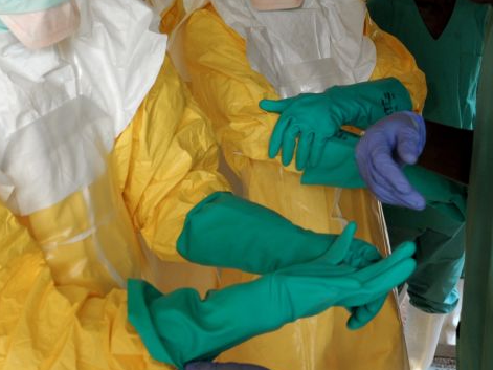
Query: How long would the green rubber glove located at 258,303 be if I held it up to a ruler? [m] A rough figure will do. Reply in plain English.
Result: 0.3 metres end to end.
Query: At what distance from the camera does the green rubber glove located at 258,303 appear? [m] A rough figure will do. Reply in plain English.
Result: Roughly 1.2 metres.
